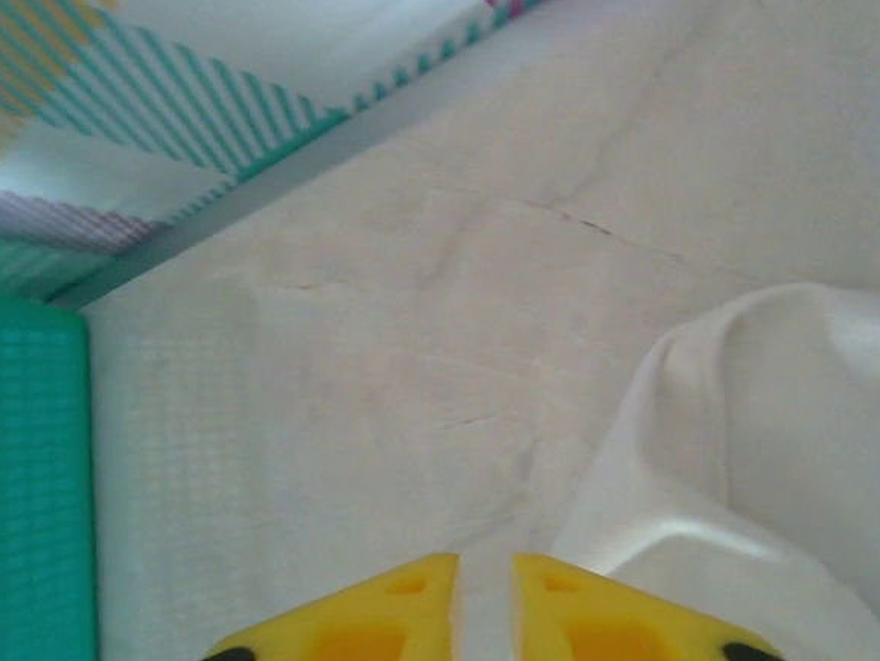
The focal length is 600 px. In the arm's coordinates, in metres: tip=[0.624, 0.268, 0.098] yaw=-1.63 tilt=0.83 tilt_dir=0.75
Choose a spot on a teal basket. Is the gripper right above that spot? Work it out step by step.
Teal basket: at (40, 509)
Spot straight below the gripper: (665, 513)
Error right in the picture ≈ -0.383 m
Error up in the picture ≈ -0.034 m
Picture right, in the arm's axes = (cos(yaw), sin(yaw)) = (cos(-1.63), sin(-1.63)) = (-0.059, -0.998)
Picture up, in the arm's axes = (-sin(yaw), cos(yaw)) = (0.998, -0.059)
Move = error right × picture right + error up × picture up = -0.383 × (-0.059, -0.998) + (-0.034) × (0.998, -0.059) = (-0.011, 0.384) m
Goal = tip + move = (0.624, 0.268) + (-0.011, 0.384) = (0.613, 0.652) m
Distance to move = √((-0.011)² + 0.384²) = 0.384 m
Lined up (within 0.02 m)? 0.384 ≥ 0.02, so no
